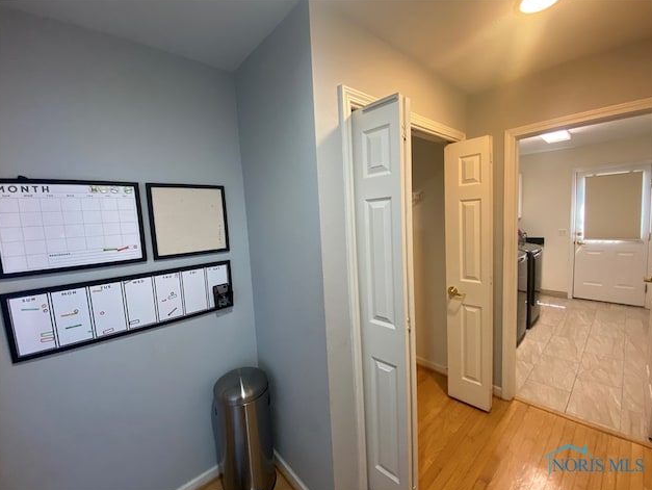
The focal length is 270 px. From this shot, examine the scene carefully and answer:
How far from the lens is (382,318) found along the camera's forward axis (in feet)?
4.34

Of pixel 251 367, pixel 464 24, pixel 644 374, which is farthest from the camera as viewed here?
pixel 644 374

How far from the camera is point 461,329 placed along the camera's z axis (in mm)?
2167

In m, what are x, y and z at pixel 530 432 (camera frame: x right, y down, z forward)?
(1.44, 1.31, 1.91)

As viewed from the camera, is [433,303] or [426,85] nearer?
[426,85]

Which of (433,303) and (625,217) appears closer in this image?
(433,303)

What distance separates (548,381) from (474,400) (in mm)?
871

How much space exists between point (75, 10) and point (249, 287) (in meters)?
1.53

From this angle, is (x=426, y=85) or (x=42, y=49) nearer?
(x=42, y=49)

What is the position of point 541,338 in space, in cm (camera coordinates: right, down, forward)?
(256, 111, 322)

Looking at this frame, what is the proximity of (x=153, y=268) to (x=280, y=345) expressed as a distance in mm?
823

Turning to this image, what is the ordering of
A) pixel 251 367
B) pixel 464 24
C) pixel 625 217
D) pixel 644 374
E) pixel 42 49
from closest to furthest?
1. pixel 42 49
2. pixel 464 24
3. pixel 251 367
4. pixel 644 374
5. pixel 625 217

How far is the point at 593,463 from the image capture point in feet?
5.43

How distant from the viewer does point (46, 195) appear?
1.17 meters

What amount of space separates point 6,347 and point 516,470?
2.68 meters

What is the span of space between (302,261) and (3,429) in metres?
1.41

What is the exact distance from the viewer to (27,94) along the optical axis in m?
1.13

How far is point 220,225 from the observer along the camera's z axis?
1.65m

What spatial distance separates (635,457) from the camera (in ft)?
5.48

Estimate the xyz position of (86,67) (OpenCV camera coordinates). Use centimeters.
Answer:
(-111, -82, 125)

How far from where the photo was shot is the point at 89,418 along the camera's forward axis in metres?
1.30

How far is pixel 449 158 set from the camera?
82.0 inches

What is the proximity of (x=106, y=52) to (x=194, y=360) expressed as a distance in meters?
1.66
